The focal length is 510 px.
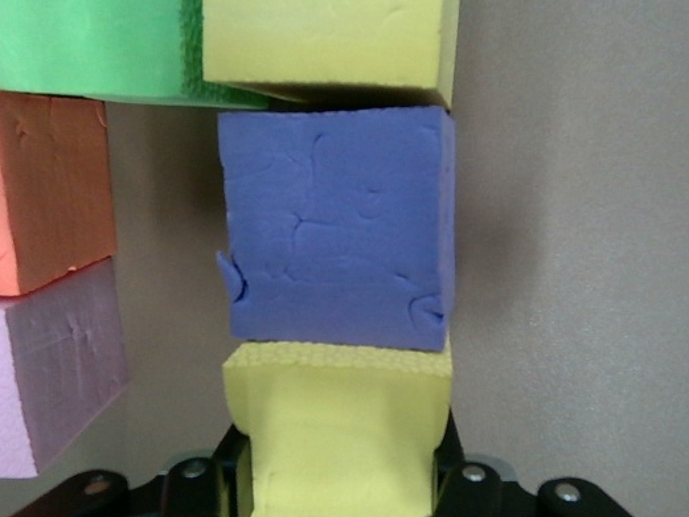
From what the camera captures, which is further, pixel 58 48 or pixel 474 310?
pixel 474 310

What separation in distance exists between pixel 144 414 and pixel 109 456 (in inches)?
1.25

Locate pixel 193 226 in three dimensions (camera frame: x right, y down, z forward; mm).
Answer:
(-59, -13, 207)

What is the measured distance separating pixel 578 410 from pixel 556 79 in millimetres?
117

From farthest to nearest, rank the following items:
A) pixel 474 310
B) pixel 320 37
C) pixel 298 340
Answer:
1. pixel 474 310
2. pixel 298 340
3. pixel 320 37

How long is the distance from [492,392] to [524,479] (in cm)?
3.8

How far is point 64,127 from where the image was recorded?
179mm

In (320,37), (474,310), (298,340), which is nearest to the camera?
(320,37)

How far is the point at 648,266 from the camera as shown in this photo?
0.545 ft

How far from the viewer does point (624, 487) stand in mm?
184

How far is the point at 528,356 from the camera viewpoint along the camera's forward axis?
183 millimetres

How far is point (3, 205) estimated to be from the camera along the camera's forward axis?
155mm

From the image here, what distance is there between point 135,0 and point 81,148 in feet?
0.26

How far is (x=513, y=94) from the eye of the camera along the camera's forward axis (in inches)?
6.53

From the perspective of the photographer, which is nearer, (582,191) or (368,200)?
(368,200)

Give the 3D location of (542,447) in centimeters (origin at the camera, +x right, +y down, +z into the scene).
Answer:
(7.5, 7.2, 18.9)

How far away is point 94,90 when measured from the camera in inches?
5.48

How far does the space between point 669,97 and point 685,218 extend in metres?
0.04

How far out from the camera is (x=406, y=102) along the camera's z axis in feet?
0.43

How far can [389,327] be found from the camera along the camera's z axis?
13.4cm

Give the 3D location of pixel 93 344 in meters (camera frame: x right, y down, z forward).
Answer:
(-0.097, 0.033, 0.205)

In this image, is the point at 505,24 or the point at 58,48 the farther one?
the point at 505,24

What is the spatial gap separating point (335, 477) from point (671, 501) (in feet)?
0.45
